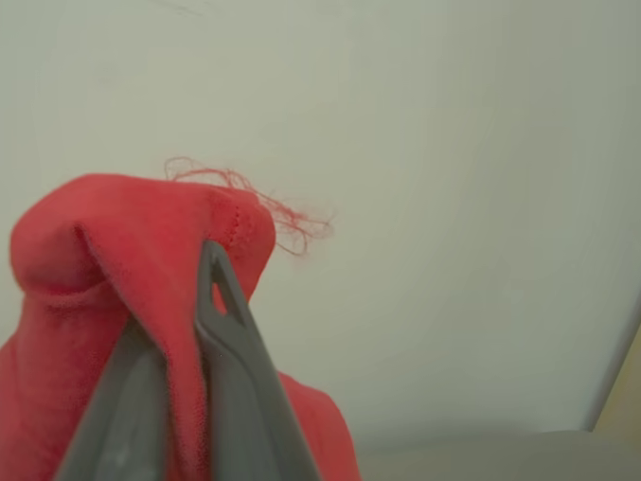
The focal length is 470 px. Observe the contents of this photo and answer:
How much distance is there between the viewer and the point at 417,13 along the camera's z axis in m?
0.47

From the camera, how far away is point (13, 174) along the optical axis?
0.35m

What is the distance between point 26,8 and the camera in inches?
12.58

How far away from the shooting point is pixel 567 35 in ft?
1.83

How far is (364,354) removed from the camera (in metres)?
0.59

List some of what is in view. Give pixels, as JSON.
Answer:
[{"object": "red garment", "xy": [133, 244]}]

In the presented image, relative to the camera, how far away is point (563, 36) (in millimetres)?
557

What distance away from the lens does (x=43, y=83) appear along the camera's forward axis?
13.39 inches

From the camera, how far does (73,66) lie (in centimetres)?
34.7
